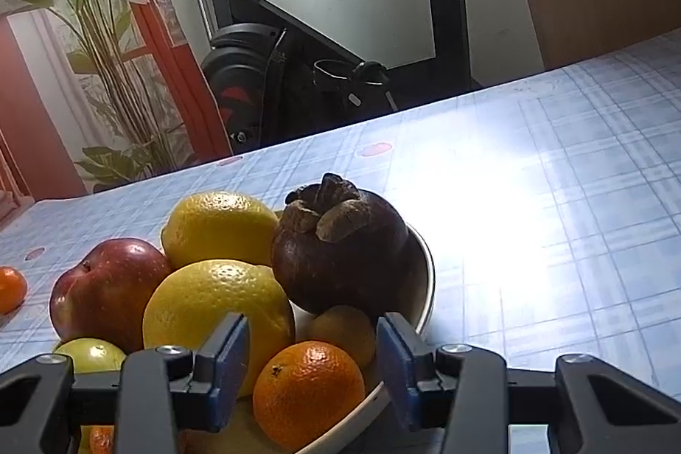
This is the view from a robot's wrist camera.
<question>Suppose the robot is aiming for the red apple @ (110,293) but is positioned above the mangosteen @ (342,249) by mistake. To fix this, should it move left or right?</question>
<answer>Left</answer>
<question>Would the back lemon @ (220,227) mostly fit inside a crop of the image's right half?</question>
<answer>No</answer>
<question>In Hebrew reading order, which of the mangosteen @ (342,249) or the back lemon @ (220,227) would be read first?</question>
<answer>The mangosteen</answer>
<question>From which side should air be blown at the red apple @ (110,293) to move it toward the photo's middle, left or right?</question>
<answer>Left</answer>
